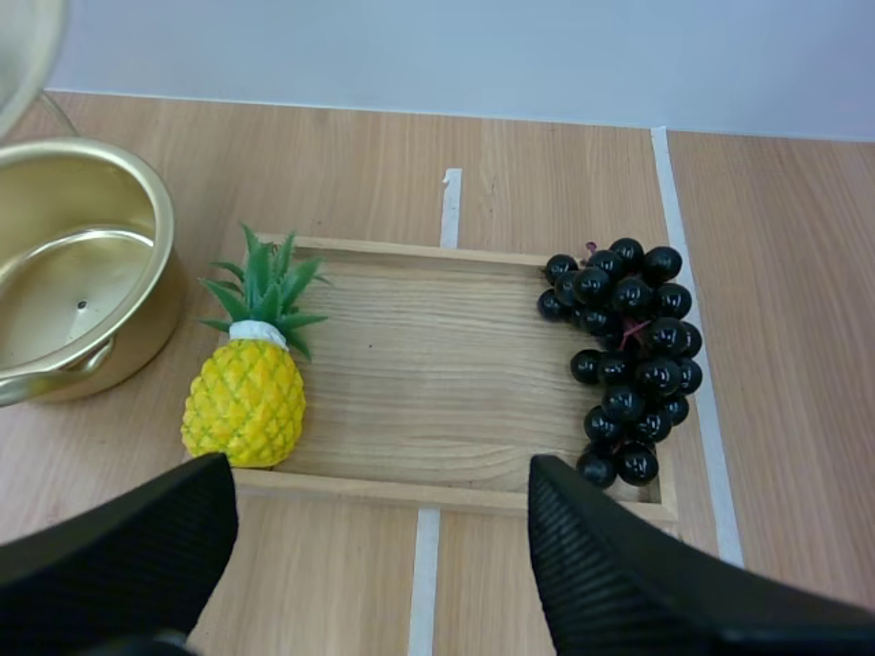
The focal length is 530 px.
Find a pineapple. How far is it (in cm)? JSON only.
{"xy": [244, 403], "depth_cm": 25.2}
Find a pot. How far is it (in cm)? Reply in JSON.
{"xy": [89, 265], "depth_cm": 35.4}
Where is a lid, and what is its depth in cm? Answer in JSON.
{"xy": [32, 23], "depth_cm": 20.0}
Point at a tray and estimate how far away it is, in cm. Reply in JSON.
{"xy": [439, 383], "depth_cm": 32.0}
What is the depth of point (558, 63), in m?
0.388
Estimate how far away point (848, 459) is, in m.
0.311
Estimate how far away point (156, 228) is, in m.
0.288
